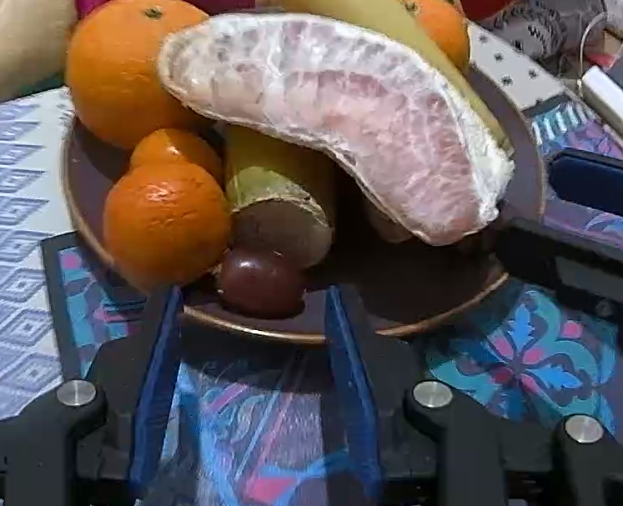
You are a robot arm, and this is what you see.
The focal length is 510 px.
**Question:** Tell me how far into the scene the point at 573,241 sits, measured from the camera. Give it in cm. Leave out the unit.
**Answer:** 12.2

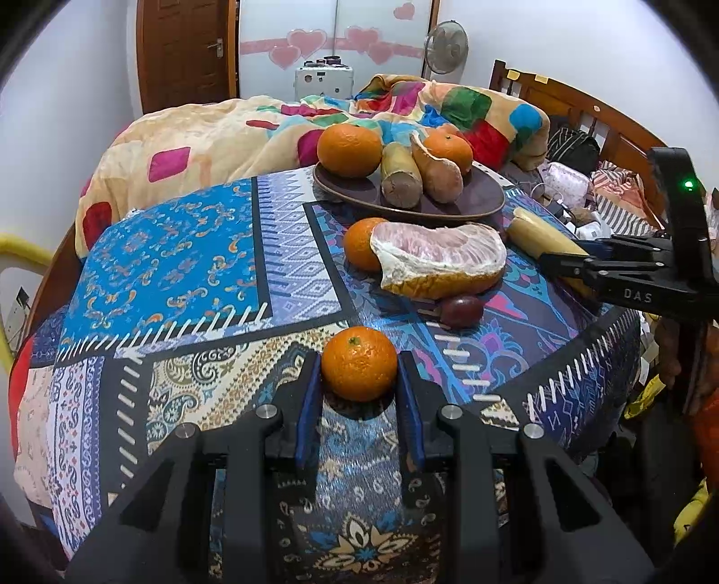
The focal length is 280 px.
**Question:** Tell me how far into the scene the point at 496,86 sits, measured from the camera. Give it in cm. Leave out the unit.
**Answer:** 120.1

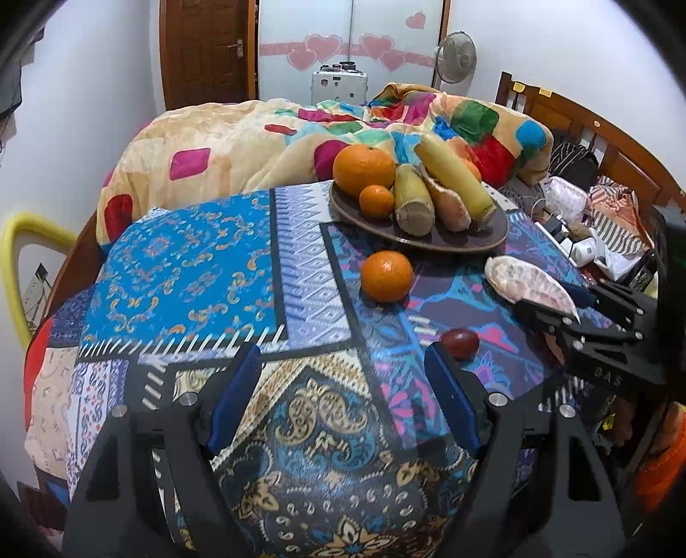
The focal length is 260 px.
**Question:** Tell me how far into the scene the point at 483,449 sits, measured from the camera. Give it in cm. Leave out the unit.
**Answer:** 5.6

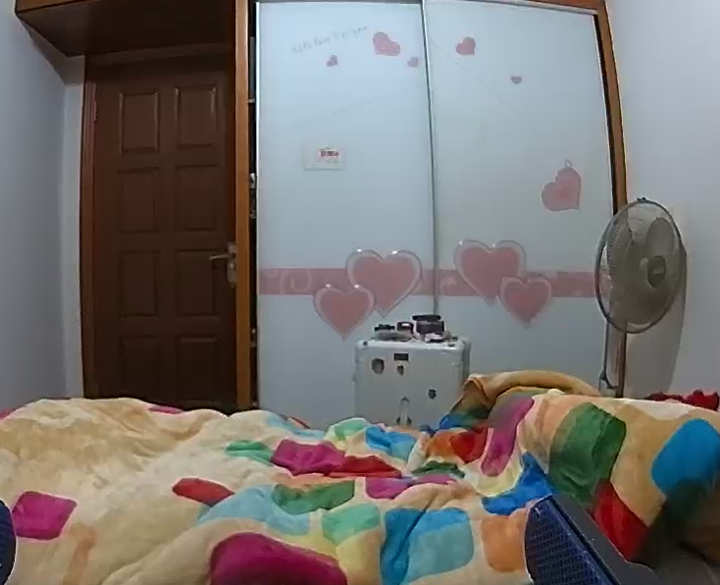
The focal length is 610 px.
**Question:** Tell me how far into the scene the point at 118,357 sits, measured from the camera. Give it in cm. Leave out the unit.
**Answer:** 283.1

